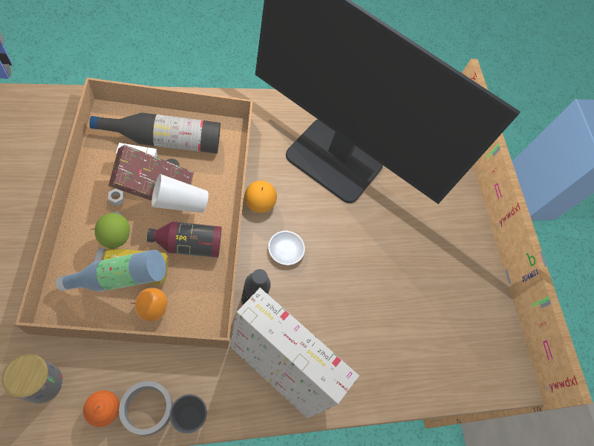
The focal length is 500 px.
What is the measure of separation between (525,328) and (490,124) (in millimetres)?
526

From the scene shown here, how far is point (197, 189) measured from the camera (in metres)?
1.080

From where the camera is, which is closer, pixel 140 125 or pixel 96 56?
pixel 140 125

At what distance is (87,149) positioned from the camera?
3.913ft

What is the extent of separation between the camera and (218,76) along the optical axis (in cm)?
221.9

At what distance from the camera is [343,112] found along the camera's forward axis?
44.72 inches

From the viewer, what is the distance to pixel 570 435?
1212mm

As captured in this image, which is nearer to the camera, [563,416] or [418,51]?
[418,51]

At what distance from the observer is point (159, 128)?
116.6 cm

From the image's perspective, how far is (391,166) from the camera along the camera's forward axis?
45.89 inches

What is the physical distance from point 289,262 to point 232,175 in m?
0.265

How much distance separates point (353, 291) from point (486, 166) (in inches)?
19.70

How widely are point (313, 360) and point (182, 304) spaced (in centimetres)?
39.1

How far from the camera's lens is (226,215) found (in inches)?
46.34

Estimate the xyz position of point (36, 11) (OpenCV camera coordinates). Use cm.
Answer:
(-115.6, -93.8, 221.2)

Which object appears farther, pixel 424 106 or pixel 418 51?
pixel 424 106

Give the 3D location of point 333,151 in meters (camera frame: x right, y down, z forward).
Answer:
(0.094, -0.184, 1.281)
